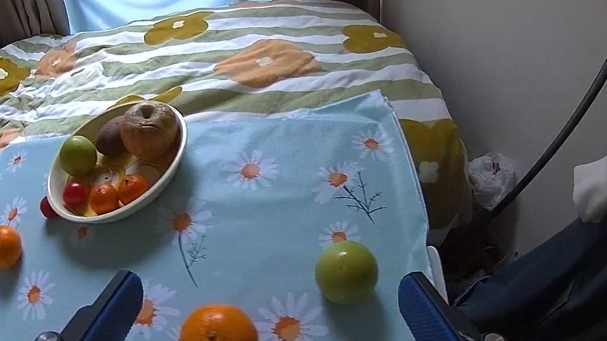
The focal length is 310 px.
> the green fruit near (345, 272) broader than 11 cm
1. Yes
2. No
2
